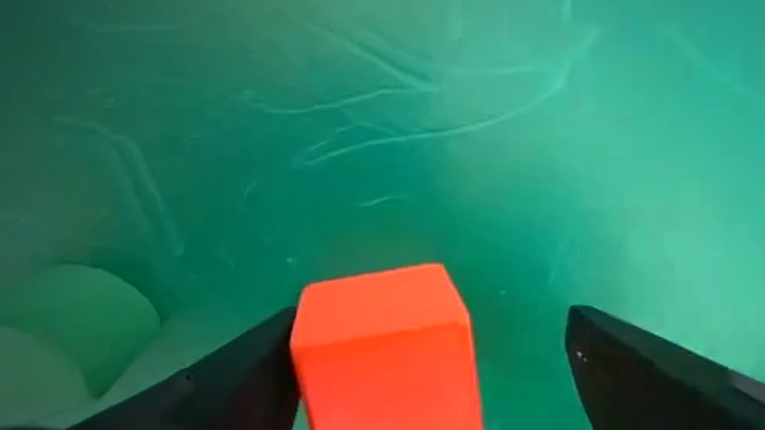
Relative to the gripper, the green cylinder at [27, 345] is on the left.
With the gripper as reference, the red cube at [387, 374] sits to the left.
